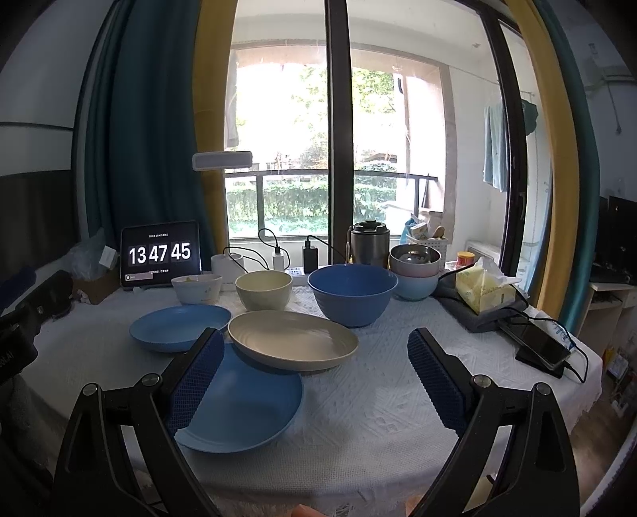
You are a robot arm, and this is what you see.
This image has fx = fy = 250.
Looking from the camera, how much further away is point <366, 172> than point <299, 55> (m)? The depth of point <366, 172> exceeds that of point <299, 55> by 0.680 m.
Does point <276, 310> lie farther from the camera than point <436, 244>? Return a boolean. false
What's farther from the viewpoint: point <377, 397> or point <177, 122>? In terms of distance to the camera, between point <377, 397> and point <177, 122> the larger belongs to point <177, 122>.
